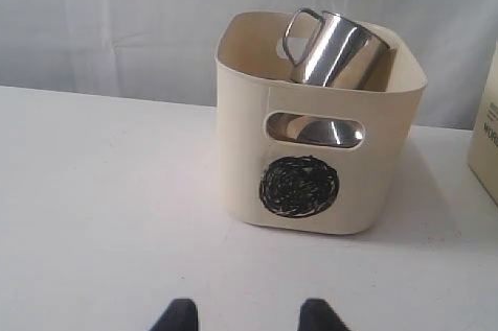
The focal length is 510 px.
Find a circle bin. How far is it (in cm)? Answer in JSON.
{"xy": [284, 184], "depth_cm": 43.7}
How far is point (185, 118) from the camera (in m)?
0.678
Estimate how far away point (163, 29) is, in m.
0.723
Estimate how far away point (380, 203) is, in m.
0.465
